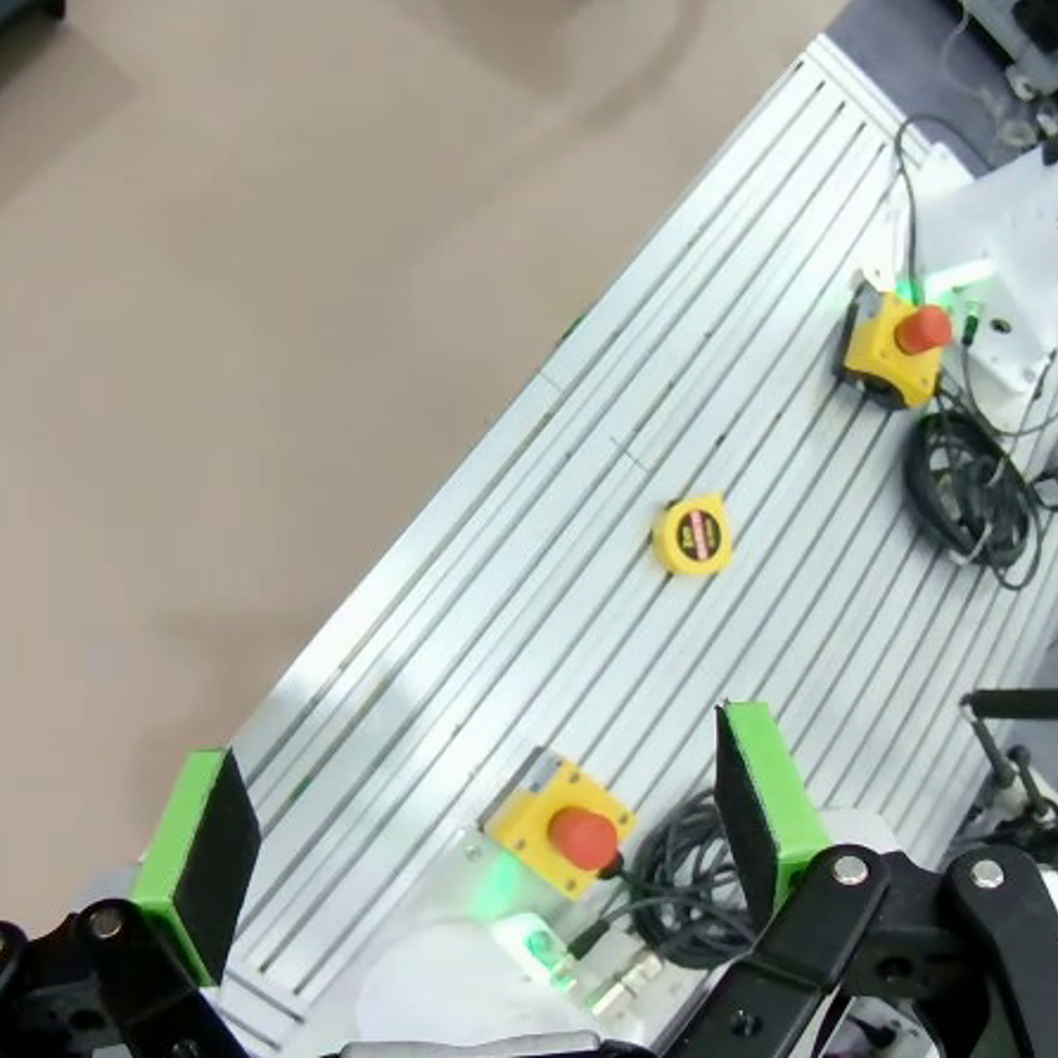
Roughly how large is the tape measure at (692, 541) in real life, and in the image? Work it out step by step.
True size ≈ 5.7 cm
Endpoints: (692, 499), (692, 575)
Size in the image = 575 - 499 = 76 px
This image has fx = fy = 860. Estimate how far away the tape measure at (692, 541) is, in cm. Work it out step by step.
Distance from the camera = focal length · true size / size in the image = 860 · 5.7 / 76 = 64.5 cm
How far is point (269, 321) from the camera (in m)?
0.454
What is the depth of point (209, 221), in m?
0.451
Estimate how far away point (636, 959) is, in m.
0.551
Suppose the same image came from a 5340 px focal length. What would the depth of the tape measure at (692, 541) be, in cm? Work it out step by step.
Distance from the camera = focal length · true size / size in the image = 5340 · 5.7 / 76 = 400.5 cm
